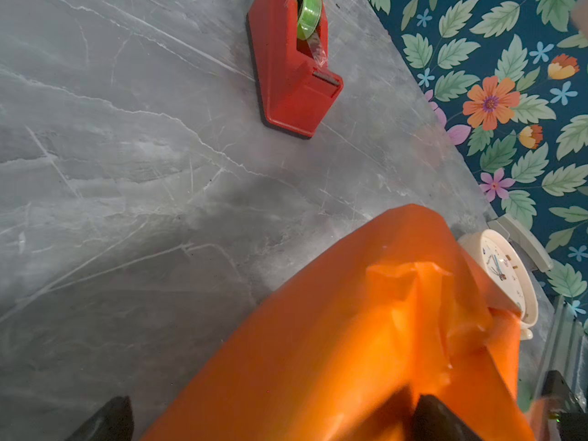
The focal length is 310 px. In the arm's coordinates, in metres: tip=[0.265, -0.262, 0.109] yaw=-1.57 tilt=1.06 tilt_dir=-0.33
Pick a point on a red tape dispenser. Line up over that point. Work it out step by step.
Red tape dispenser: at (297, 84)
Spot straight below the gripper: (272, 418)
Gap right in the picture ≈ 0.055 m
Gap up in the picture ≈ 0.245 m
Picture right, in the arm's axes = (cos(yaw), sin(yaw)) = (cos(-1.57), sin(-1.57)) = (0.001, -1.000)
Picture up, in the arm's axes = (-sin(yaw), cos(yaw)) = (1.000, 0.001)
Move = gap right × picture right + gap up × picture up = 0.055 × (0.001, -1.000) + 0.245 × (1.000, 0.001) = (0.245, -0.055) m
Target = tip + move = (0.265, -0.262) + (0.245, -0.055) = (0.510, -0.317) m
Distance to move = √(0.245² + (-0.055)²) = 0.251 m
Lined up before the move (within 0.02 m)? 0.251 ≥ 0.02, so no
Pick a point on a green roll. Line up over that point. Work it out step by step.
Green roll: at (309, 0)
Spot straight below the gripper: (272, 418)
Gap right in the picture ≈ 0.055 m
Gap up in the picture ≈ 0.329 m
Picture right, in the arm's axes = (cos(yaw), sin(yaw)) = (cos(-1.57), sin(-1.57)) = (0.001, -1.000)
Picture up, in the arm's axes = (-sin(yaw), cos(yaw)) = (1.000, 0.001)
Move = gap right × picture right + gap up × picture up = 0.055 × (0.001, -1.000) + 0.329 × (1.000, 0.001) = (0.329, -0.055) m
Target = tip + move = (0.265, -0.262) + (0.329, -0.055) = (0.594, -0.317) m
Distance to move = √(0.329² + (-0.055)²) = 0.334 m
Lined up before the move (within 0.02 m)? 0.334 ≥ 0.02, so no
